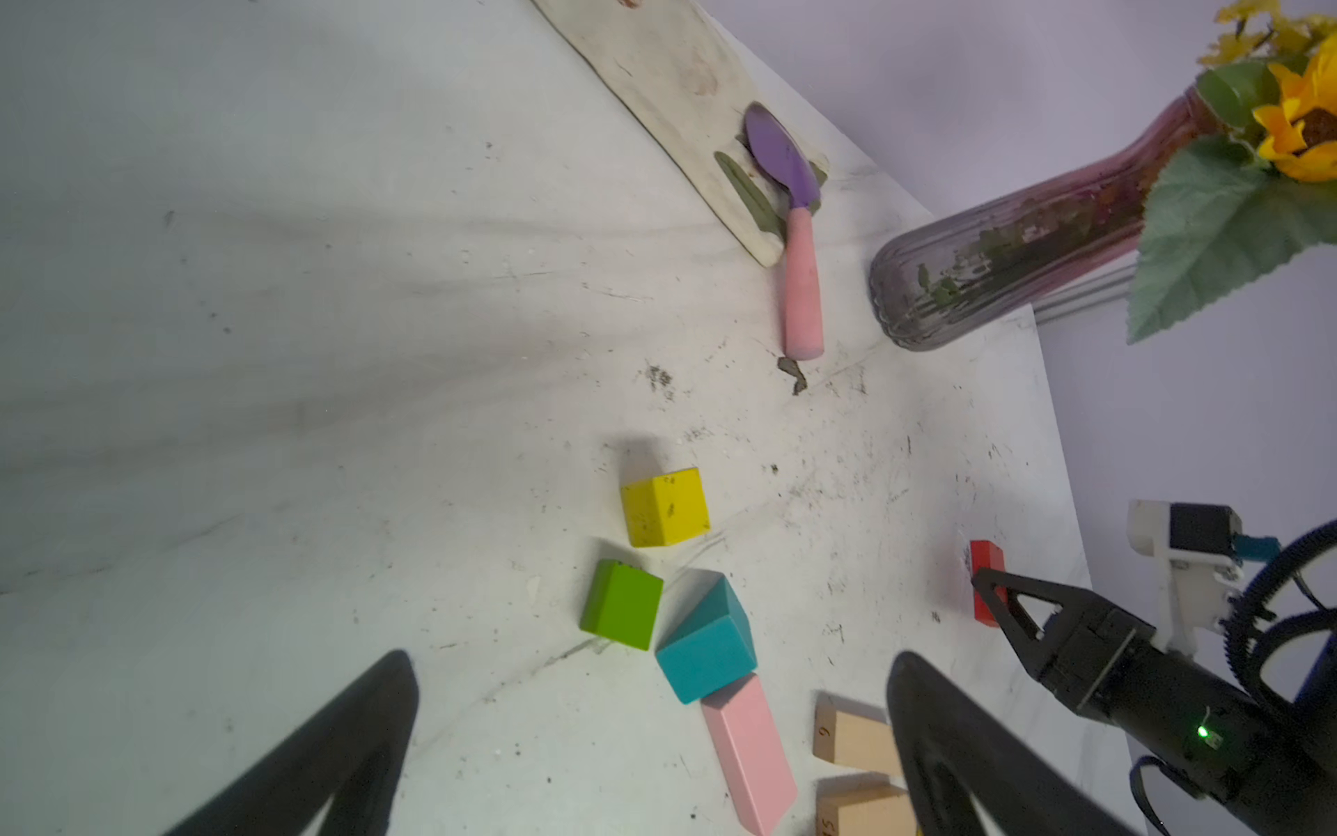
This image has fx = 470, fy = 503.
**gripper aperture needed for the cube near (666, 515)? Round it.**
4 cm

**what's the real distance the cube near (666, 515) to the teal block near (707, 654)
Round it.**
7 cm

**width of the green block near (620, 607)? Round it.**
3 cm

